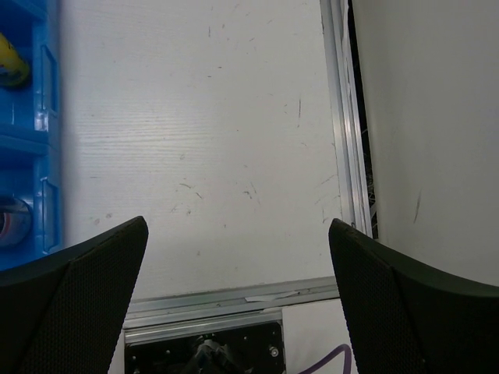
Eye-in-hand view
To grasp the blue bin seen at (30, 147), the jaws have to slide left.
In the gripper's forward direction, the gap from the tips to the blue bin measures 0.14m.
